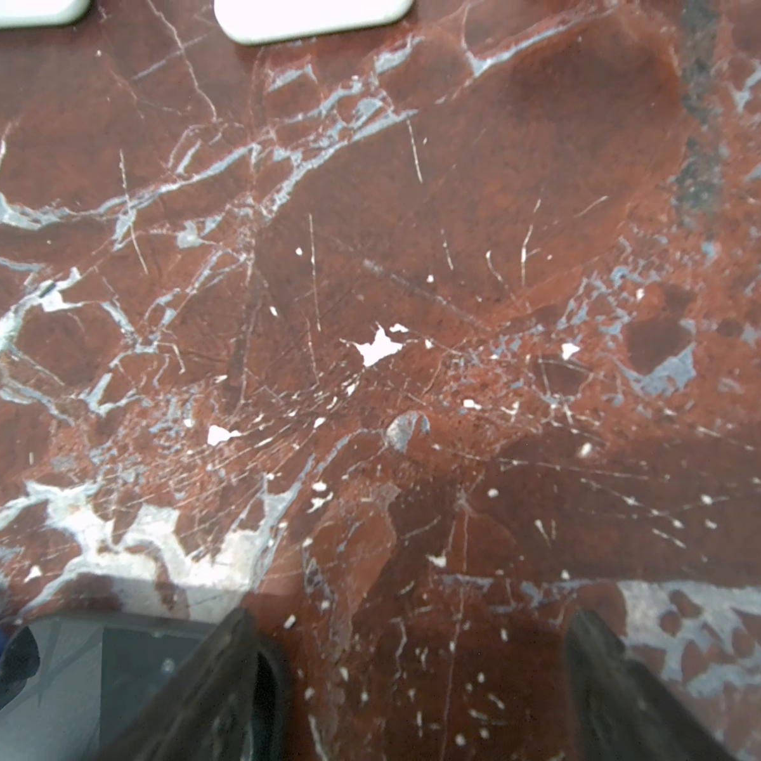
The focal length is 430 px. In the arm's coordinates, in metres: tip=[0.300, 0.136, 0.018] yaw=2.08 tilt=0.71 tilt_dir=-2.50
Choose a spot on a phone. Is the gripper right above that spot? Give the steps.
Phone: at (110, 664)
Spot straight below the gripper: (416, 614)
Offset right in the image ~ -0.074 m
Offset up in the image ~ -0.011 m
Image right, in the arm's axes = (cos(yaw), sin(yaw)) = (cos(2.08), sin(2.08)) = (-0.487, 0.873)
Image up, in the arm's axes = (-sin(yaw), cos(yaw)) = (-0.873, -0.487)
Move = offset right * image right + offset up * image up = -0.074 * (-0.487, 0.873) + (-0.011) * (-0.873, -0.487) = (0.046, -0.059) m
New position = tip + move = (0.300, 0.136) + (0.046, -0.059) = (0.346, 0.077) m
Length of the move = sqrt(0.046**2 + (-0.059)**2) = 0.075 m
Lined up (within 0.02 m)? 0.075 >= 0.02, so no
